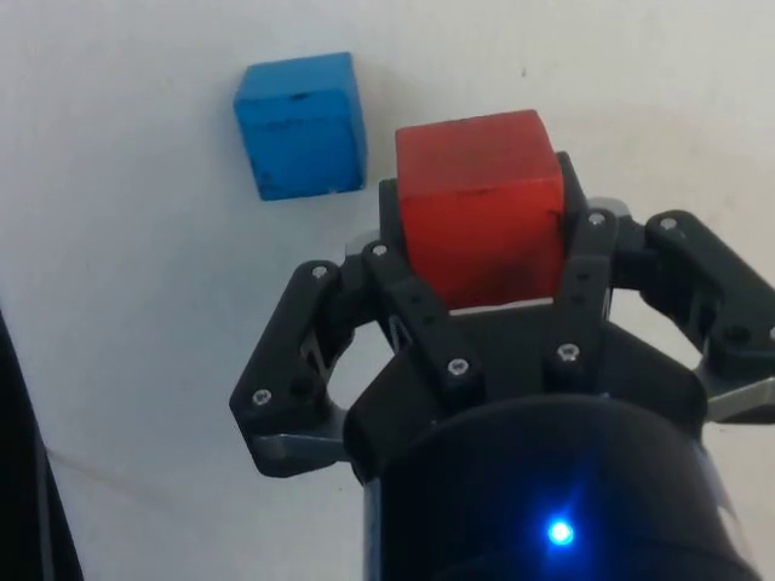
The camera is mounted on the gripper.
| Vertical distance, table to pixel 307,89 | 46 millimeters |
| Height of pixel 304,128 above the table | 50 millimeters |
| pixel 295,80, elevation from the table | 32 millimeters |
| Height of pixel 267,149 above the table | 50 millimeters |
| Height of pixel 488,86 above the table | 0 millimeters |
